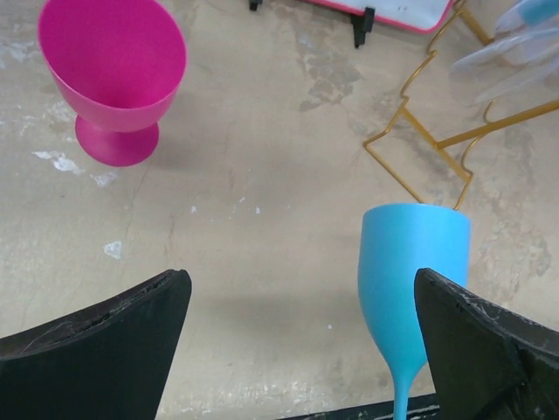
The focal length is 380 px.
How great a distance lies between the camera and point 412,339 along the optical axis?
233 mm

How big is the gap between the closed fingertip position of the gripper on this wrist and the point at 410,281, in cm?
11.9

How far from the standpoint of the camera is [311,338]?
1.442 feet

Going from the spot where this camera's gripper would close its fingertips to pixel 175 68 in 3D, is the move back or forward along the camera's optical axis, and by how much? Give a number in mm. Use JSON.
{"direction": "forward", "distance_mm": 120}

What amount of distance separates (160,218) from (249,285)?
4.65 inches

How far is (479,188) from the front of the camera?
22.76 inches

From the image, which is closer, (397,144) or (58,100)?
(58,100)

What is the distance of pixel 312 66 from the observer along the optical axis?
0.49 m

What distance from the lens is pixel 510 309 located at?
0.57 meters

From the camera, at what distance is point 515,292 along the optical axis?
57.8cm

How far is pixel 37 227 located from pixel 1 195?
0.128 ft

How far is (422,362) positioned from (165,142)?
0.32 m

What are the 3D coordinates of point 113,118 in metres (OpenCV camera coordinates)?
(-0.104, -0.058, 0.250)

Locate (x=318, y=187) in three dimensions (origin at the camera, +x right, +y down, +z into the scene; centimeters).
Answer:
(5.0, -2.8, 47.0)

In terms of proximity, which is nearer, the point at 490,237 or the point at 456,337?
the point at 456,337

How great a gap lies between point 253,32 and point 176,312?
41.4cm

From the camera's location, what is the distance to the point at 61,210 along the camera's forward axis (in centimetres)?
36.9

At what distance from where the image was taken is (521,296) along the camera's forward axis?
581 mm

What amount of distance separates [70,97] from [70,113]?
0.16 meters

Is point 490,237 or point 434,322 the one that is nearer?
point 434,322

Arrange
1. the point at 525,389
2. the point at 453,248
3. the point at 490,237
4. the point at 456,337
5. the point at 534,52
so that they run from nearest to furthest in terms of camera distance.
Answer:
the point at 525,389, the point at 456,337, the point at 453,248, the point at 534,52, the point at 490,237

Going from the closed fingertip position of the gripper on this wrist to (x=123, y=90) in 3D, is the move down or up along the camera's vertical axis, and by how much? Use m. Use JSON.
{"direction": "up", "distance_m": 0.127}

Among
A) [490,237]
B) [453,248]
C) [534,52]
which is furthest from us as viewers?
[490,237]

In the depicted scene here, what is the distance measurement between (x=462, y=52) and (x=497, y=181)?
0.23 metres

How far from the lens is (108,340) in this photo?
95mm

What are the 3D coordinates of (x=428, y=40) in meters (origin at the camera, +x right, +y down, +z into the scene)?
(0.238, -0.271, 0.577)

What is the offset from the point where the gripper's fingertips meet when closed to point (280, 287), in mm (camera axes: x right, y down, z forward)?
(-6, 63, 286)
